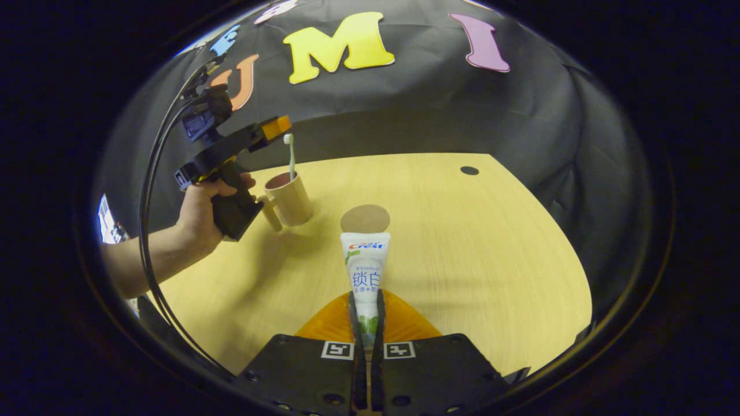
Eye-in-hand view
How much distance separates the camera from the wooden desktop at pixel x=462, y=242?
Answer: 26.7 centimetres
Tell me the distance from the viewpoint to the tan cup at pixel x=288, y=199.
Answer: 30.3 centimetres
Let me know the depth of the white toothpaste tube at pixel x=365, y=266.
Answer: 15.0 centimetres
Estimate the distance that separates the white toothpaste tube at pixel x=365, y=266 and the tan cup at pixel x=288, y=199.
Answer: 22.3 centimetres
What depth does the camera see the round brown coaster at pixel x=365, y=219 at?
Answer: 34.0 centimetres
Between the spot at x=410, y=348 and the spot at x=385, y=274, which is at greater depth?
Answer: the spot at x=385, y=274
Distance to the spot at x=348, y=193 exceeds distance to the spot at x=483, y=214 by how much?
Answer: 10.5 centimetres
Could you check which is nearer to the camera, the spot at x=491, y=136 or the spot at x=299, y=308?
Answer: the spot at x=299, y=308
